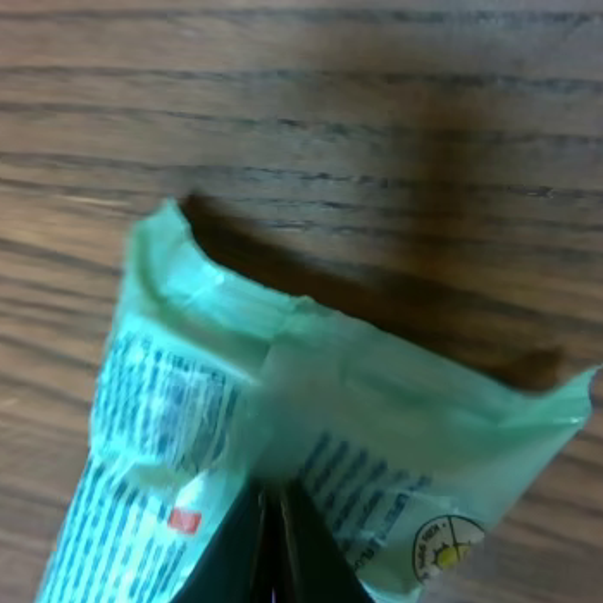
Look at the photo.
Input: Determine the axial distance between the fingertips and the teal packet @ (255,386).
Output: The gripper's remaining advance to be level with the teal packet @ (255,386) is 0.7 cm.
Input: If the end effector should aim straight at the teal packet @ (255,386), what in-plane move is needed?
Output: Lining the jaws up with the teal packet @ (255,386) requires a translation of 0.3 cm left and 2.1 cm up.
